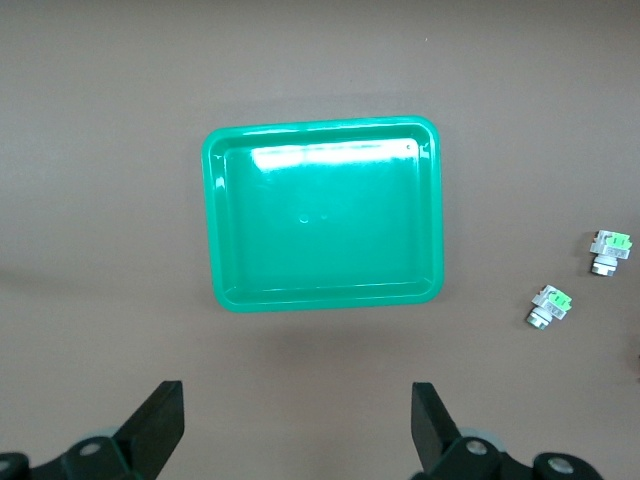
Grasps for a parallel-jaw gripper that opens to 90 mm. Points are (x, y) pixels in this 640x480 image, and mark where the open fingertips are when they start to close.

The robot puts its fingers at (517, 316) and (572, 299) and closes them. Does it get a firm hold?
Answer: Yes

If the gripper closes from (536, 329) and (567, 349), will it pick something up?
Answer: No

